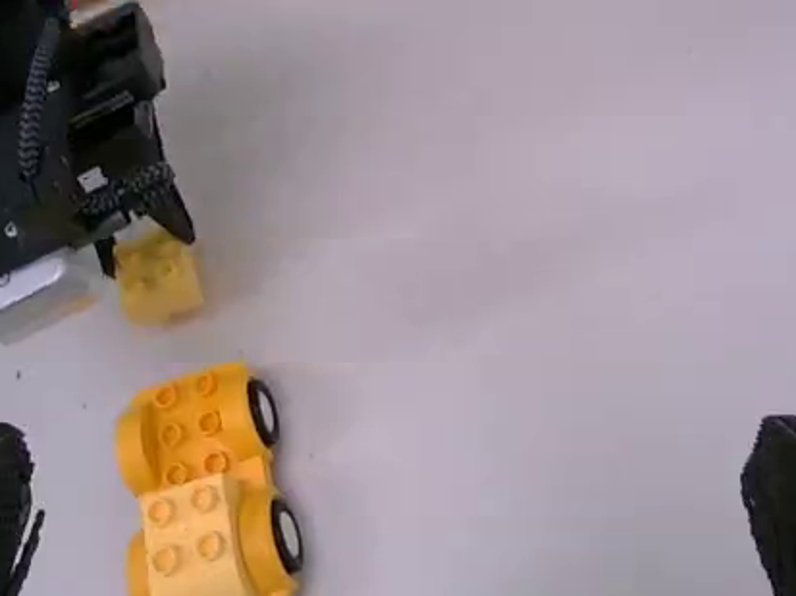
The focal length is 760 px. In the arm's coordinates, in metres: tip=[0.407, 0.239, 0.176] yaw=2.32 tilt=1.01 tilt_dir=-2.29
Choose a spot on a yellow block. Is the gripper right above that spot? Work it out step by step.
Yellow block: pixel (159, 276)
Going straight down, the gripper lands at: (494, 580)
Offset right in the image ≈ -0.136 m
Offset up in the image ≈ 0.120 m
Image right, in the arm's axes = (cos(yaw), sin(yaw)) = (cos(2.32), sin(2.32)) = (-0.681, 0.732)
Image up, in the arm's axes = (-sin(yaw), cos(yaw)) = (-0.732, -0.681)
Move = offset right × image right + offset up × image up = -0.136 × (-0.681, 0.732) + 0.120 × (-0.732, -0.681) = (0.005, -0.181) m
Goal = tip + move = (0.407, 0.239) + (0.005, -0.181) = (0.412, 0.058) m
Distance to move = √(0.005² + (-0.181)²) = 0.181 m
Lined up (within 0.02 m)? 0.181 ≥ 0.02, so no
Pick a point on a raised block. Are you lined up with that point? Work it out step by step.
Raised block: pixel (199, 556)
Going straight down, the gripper lands at: (494, 580)
Offset right in the image ≈ -0.097 m
Offset up in the image ≈ 0.006 m
Image right, in the arm's axes = (cos(yaw), sin(yaw)) = (cos(2.32), sin(2.32)) = (-0.681, 0.732)
Image up, in the arm's axes = (-sin(yaw), cos(yaw)) = (-0.732, -0.681)
Move = offset right × image right + offset up × image up = -0.097 × (-0.681, 0.732) + 0.006 × (-0.732, -0.681) = (0.062, -0.075) m
Goal = tip + move = (0.407, 0.239) + (0.062, -0.075) = (0.469, 0.164) m
Distance to move = √(0.062² + (-0.075)²) = 0.097 m
Lined up (within 0.02 m)? 0.097 ≥ 0.02, so no
